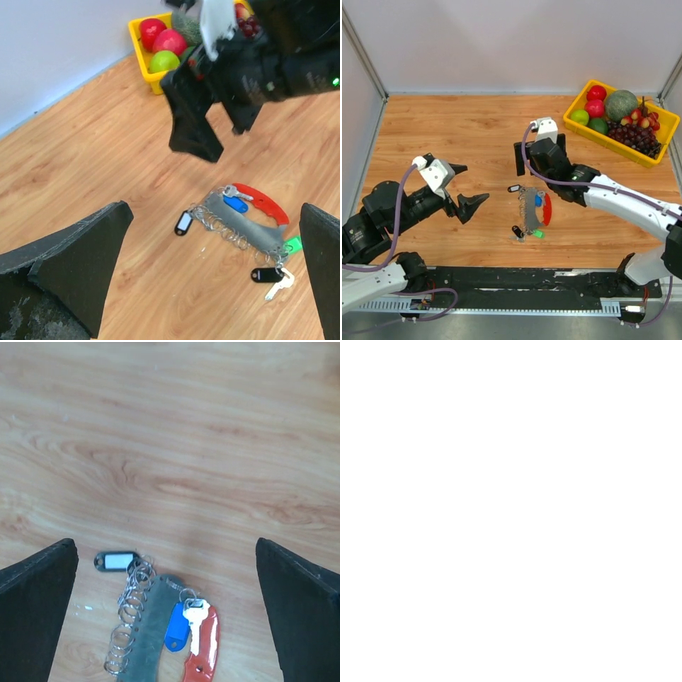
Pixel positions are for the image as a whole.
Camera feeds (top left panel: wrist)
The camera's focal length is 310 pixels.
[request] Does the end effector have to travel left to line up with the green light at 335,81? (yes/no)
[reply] no
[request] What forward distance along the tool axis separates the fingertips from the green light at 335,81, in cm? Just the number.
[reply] 12.4
